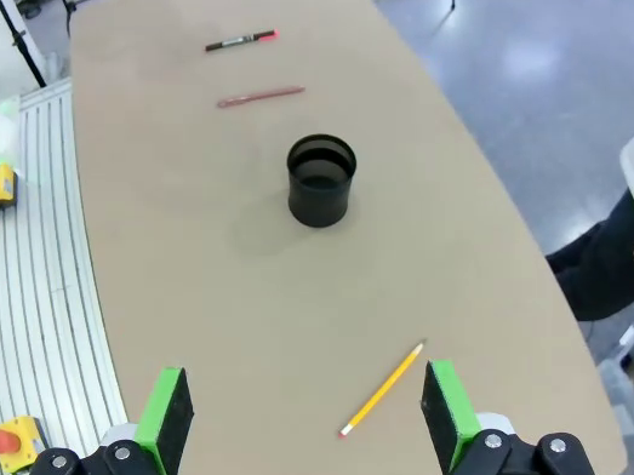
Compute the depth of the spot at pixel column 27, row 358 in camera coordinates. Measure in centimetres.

62 cm.

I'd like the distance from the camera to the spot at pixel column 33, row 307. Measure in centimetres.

66 cm.

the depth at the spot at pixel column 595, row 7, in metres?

2.49 m.

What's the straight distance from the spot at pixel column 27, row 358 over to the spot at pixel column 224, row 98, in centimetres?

55 cm.

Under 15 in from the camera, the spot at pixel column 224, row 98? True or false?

False.

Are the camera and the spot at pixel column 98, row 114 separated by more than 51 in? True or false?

False.

